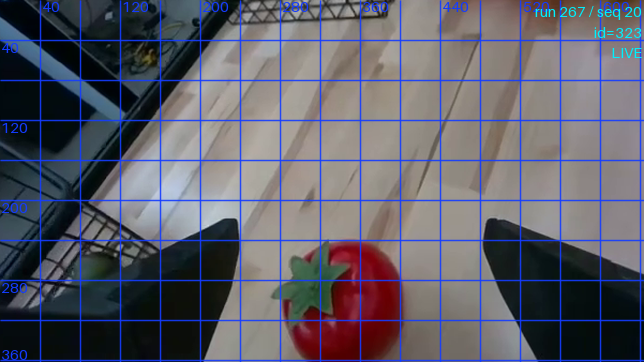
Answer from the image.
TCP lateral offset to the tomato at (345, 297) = 0.4 centimeters left
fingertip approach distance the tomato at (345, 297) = 4.4 centimeters
